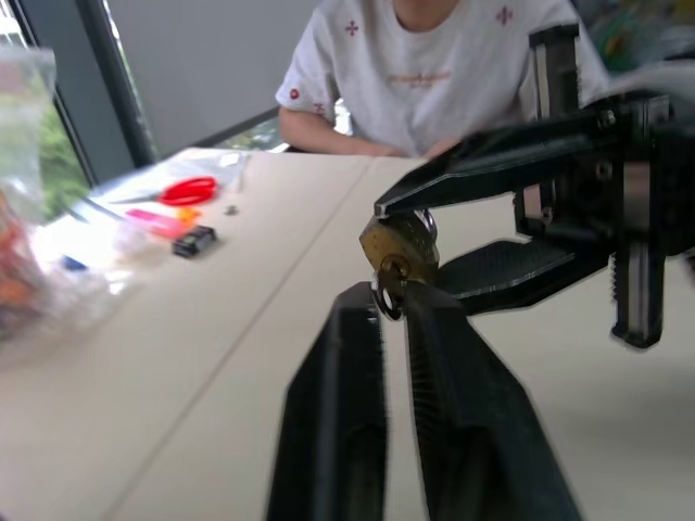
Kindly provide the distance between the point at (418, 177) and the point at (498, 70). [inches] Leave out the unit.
29.8
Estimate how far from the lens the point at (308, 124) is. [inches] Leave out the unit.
35.1
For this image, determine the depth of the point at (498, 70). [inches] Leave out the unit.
29.6
